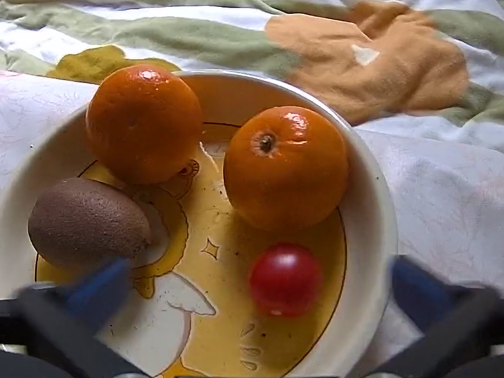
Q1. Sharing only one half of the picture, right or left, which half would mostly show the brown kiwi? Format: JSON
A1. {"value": "left"}

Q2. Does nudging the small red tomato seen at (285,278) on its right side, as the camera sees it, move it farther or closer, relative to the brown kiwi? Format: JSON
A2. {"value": "closer"}

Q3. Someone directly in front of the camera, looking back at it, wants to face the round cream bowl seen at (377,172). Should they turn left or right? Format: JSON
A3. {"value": "left"}

